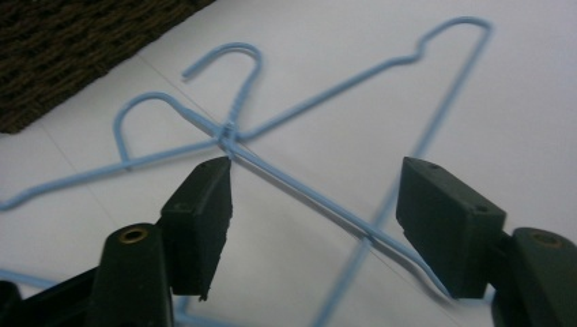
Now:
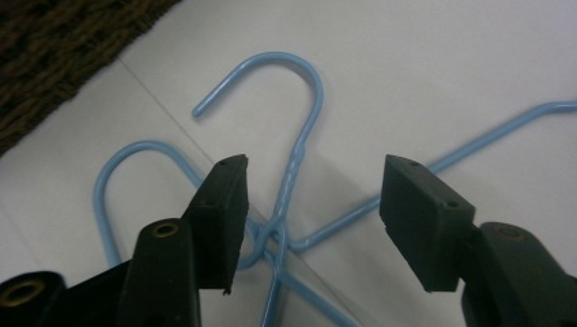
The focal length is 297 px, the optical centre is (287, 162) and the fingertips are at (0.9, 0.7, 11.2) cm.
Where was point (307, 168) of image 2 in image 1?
[251, 99]
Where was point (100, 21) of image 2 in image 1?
[129, 26]
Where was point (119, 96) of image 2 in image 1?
[135, 72]
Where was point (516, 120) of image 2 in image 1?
[377, 68]
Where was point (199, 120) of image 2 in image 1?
[186, 81]
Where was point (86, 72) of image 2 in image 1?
[116, 58]
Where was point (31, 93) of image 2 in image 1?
[82, 65]
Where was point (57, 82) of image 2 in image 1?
[98, 61]
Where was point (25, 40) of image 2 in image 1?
[86, 32]
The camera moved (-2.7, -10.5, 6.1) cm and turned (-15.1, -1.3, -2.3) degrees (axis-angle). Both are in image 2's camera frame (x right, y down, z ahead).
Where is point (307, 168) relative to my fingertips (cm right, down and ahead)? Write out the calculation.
Same point in image 1: (251, 99)
Lens distortion: small
Without the rotation = (251, 99) rotated by (15.1, 1.3, 2.3) degrees = (259, 9)
Shift in y = 9 - 168 = -159 px
Pixels from centre = 9 - 162 = -153 px
Depth = (focal length × move down - pixels from centre × move ahead) / shift = (297 × (-10.5) - (-153) × 6.1) / (-159) = (-3118.5 - (-933.3)) / (-159) = -2185.2 / (-159) = 13.7 cm
Right of the camera = (x - centre x) × depth / focal length = (307 - 287) × 13.7 / 297 = 0.9 cm
Down from the camera = (y - centre y) × depth / focal length = (168 - 162) × 13.7 / 297 = 0.3 cm
Offset = (right, down, depth) - fingertips = (0.9, 0.3, 13.7) - (0.9, 0.7, 11.2) = (0.0, -0.4, 2.5) cm
Between the fingers? no
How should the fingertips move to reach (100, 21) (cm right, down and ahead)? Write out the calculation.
Same point in image 1: (129, 26)
Lens distortion: small
Without the rotation = (129, 26) rotated by (15.1, 1.3, 2.3) degrees = (118, -90)
Shift in y = -90 - 21 = -111 px
Pixels from centre = -90 - 162 = -252 px
Depth = (focal length × move down - pixels from centre × move ahead) / shift = (297 × (-10.5) - (-252) × 6.1) / (-111) = (-3118.5 - (-1537.2)) / (-111) = -1581.3 / (-111) = 14.2 cm
Right of the camera ≈ -9.1 cm
Down from the camera ≈ -6.9 cm
Offset = (right, down, depth) - fingertips = (-9.1, -6.9, 14.2) - (0.9, 0.7, 11.2) = (-10.0, -7.6, 3.0) cm
Between the fingers? no
